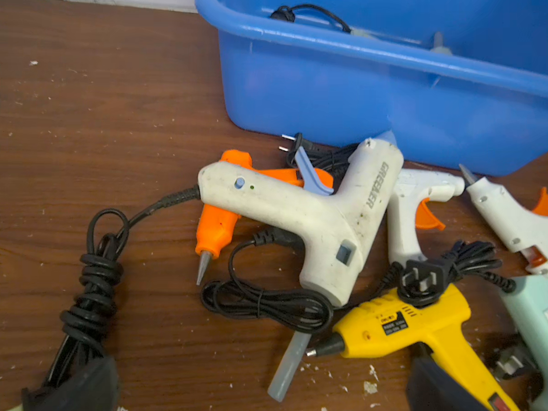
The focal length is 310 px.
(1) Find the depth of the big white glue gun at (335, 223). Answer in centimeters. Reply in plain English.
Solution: In this image, the depth of the big white glue gun at (335, 223) is roughly 23 centimeters.
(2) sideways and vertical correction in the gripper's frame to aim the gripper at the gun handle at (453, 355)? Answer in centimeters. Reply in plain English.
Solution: Aligning the claw with the gun handle at (453, 355) in the tool frame takes 14 centimeters to the right and 11 centimeters down.
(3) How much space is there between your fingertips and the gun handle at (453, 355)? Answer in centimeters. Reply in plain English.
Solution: The gun handle at (453, 355) sits 19 centimeters from the gripper's fingertips.
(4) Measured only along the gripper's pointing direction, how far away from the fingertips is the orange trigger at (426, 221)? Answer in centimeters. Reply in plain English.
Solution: Counting only the direction the gripper points, the orange trigger at (426, 221) is ahead of the jaw tips by 18 centimeters.
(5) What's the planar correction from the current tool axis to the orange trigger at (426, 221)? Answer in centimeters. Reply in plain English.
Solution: To center the orange trigger at (426, 221) on the tool axis, the gripper moves 16 centimeters to the right and 7 centimeters down.
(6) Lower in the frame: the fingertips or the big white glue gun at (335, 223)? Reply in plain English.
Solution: The fingertips are lower in the frame.
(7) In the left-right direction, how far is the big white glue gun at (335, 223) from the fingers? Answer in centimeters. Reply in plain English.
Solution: Lining my fingers up with the big white glue gun at (335, 223) takes a sideways move of 6 centimeters to the right.
